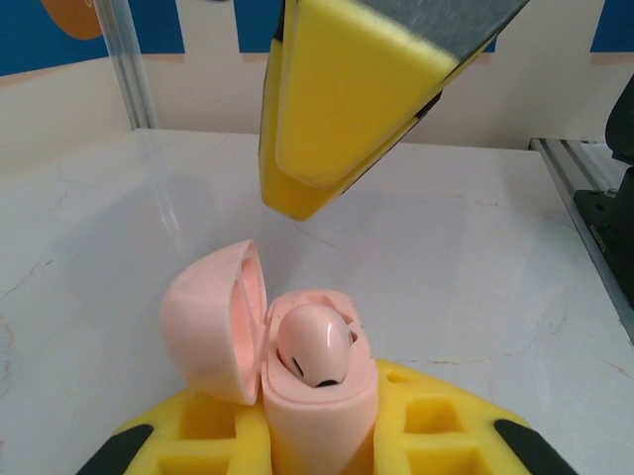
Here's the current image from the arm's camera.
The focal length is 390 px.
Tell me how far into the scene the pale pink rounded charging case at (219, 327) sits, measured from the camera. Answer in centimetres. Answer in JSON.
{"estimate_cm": 6.1}
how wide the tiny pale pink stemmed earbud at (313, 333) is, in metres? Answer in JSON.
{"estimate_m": 0.013}
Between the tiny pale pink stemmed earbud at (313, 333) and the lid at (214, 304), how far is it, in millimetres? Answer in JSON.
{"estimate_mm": 17}
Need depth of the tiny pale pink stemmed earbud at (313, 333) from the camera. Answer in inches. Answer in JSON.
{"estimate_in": 2.6}
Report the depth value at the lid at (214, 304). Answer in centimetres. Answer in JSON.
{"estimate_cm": 6.4}
